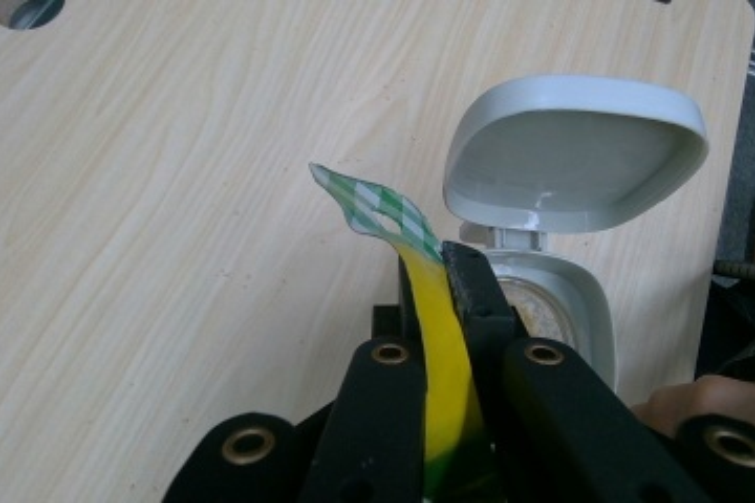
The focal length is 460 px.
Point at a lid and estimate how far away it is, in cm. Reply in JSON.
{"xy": [579, 147], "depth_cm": 14.2}
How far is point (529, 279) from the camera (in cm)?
20.0
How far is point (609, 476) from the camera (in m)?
0.048
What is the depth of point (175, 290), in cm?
27.4
